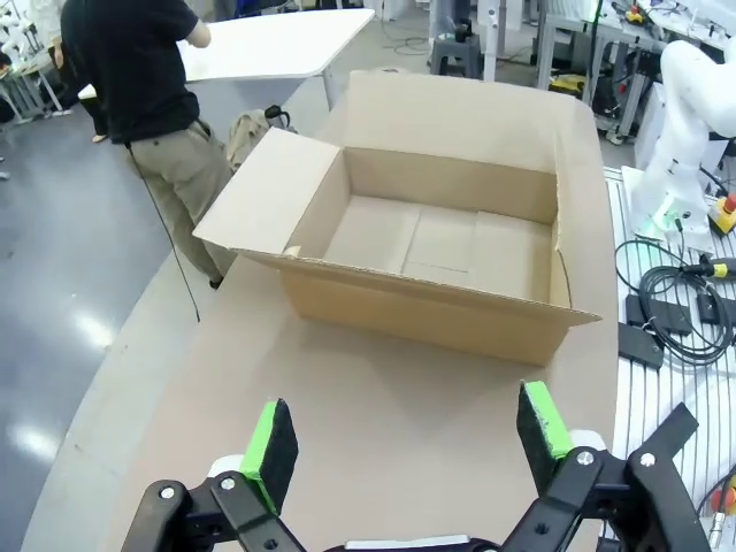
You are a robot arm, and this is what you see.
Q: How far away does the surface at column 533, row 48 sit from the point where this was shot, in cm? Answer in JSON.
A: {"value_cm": 272.9}
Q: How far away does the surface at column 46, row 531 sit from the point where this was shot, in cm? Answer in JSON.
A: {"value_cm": 110.3}
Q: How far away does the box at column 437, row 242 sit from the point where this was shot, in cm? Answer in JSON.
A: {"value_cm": 63.7}
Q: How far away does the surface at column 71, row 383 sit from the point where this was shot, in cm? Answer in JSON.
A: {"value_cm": 151.5}
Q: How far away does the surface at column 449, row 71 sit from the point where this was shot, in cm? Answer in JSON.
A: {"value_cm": 241.0}
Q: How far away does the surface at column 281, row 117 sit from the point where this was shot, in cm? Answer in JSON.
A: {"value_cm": 166.6}
